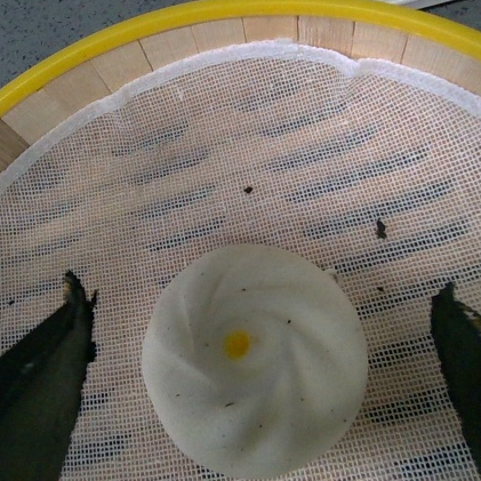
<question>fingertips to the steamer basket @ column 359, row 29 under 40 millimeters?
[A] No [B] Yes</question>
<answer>[A] No</answer>
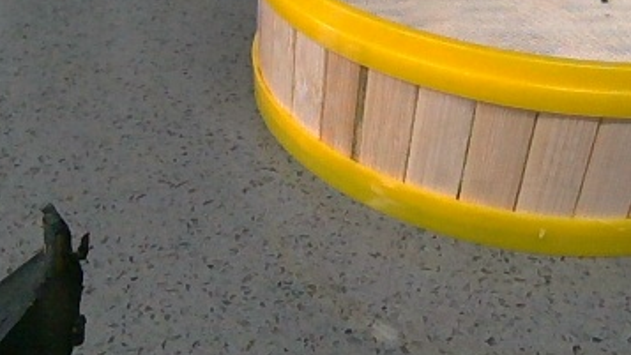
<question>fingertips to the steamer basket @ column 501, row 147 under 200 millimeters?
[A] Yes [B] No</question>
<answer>[A] Yes</answer>
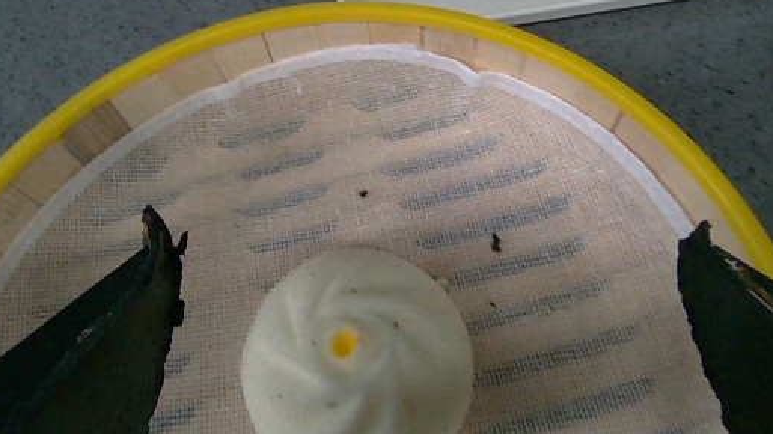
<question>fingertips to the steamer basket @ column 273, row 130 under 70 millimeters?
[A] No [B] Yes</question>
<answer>[A] No</answer>
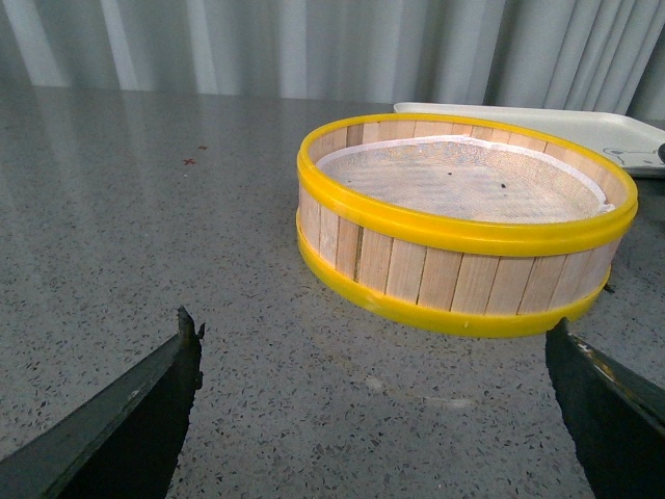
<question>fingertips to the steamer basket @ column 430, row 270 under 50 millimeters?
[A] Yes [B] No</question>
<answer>[B] No</answer>
